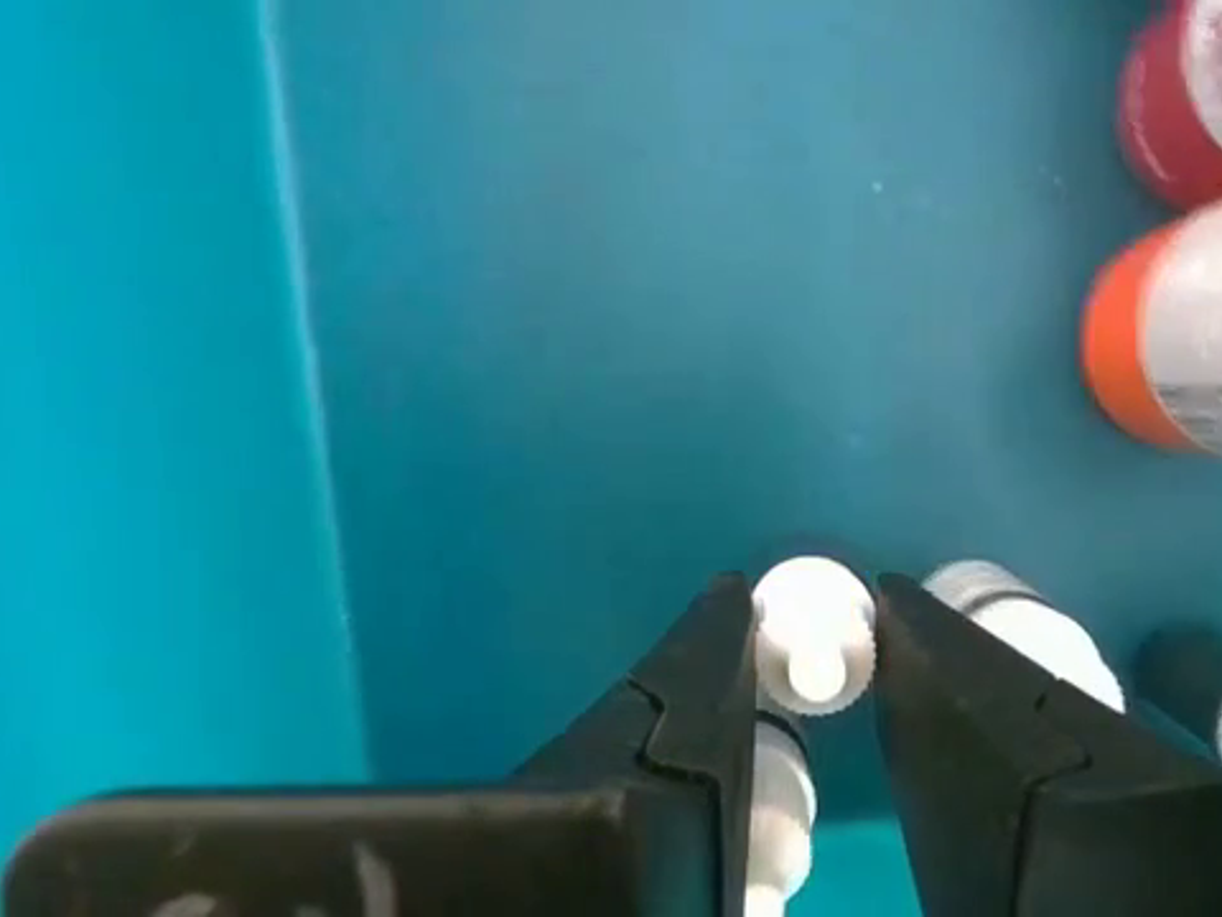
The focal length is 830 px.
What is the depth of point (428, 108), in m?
0.128
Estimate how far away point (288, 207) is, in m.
0.129
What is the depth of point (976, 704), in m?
0.070
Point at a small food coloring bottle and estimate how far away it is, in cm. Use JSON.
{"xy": [808, 640], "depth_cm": 9.1}
